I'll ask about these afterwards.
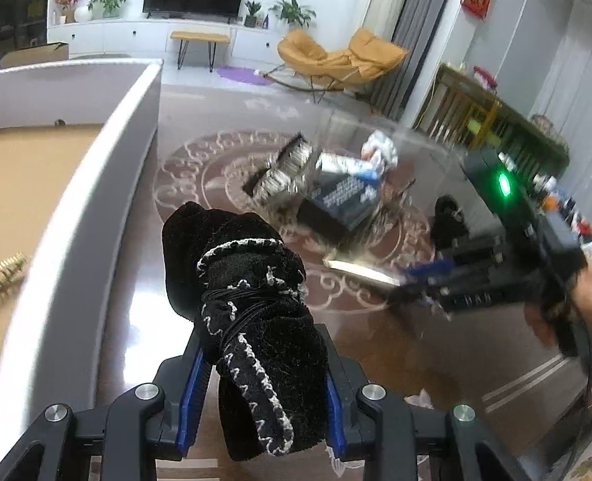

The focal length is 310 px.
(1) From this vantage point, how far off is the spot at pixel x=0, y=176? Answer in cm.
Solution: 23.9
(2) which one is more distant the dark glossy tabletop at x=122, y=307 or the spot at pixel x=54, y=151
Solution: spot at pixel x=54, y=151
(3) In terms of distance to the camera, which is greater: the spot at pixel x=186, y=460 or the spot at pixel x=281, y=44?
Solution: spot at pixel x=281, y=44
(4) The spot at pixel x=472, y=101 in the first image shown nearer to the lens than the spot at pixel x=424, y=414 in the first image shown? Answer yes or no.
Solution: no
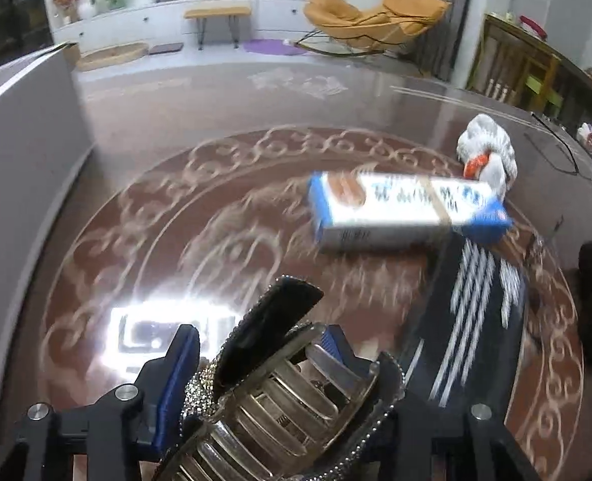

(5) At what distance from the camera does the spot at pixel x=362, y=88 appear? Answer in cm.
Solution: 34.9
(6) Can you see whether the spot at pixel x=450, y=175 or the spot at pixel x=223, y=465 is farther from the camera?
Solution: spot at pixel x=450, y=175
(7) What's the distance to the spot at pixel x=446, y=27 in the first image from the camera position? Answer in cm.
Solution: 191.9
